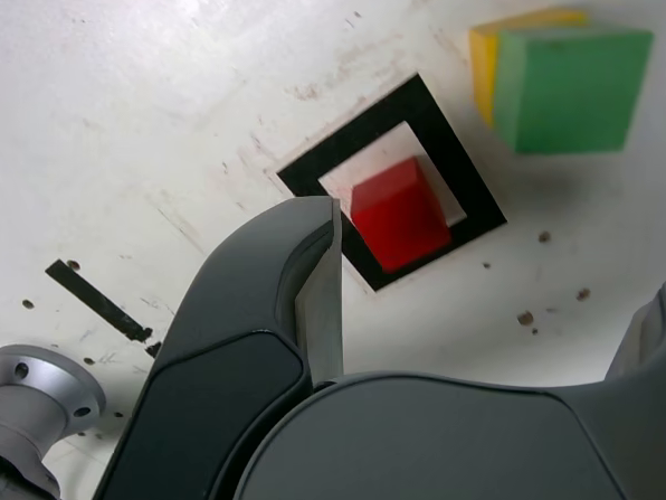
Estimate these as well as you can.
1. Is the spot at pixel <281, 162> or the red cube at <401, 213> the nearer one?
the red cube at <401, 213>
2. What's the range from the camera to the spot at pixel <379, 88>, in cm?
around 22.8 centimeters
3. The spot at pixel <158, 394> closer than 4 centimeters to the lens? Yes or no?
no
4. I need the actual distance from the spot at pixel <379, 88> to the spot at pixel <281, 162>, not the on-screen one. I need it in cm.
around 6.9 centimeters
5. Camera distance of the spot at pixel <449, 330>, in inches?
around 12.3 inches
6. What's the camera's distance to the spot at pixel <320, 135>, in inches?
around 9.6 inches
